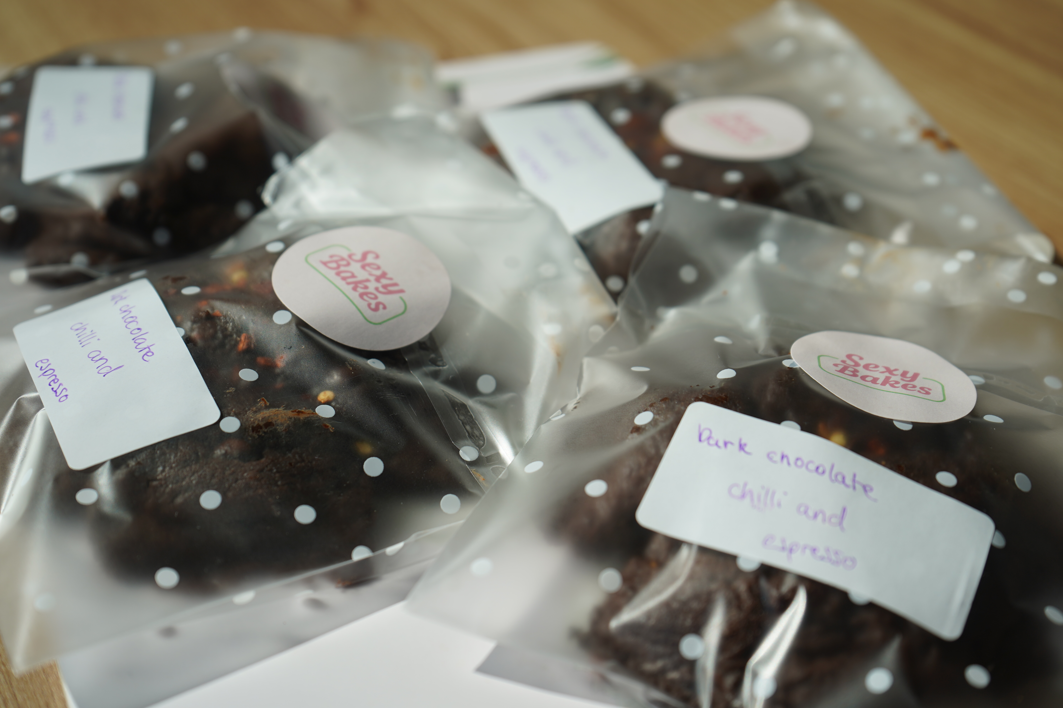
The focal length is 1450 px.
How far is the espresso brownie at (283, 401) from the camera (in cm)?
33.8
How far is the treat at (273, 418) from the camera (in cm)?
33.8
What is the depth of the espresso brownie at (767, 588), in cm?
30.3
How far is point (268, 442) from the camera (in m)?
0.32
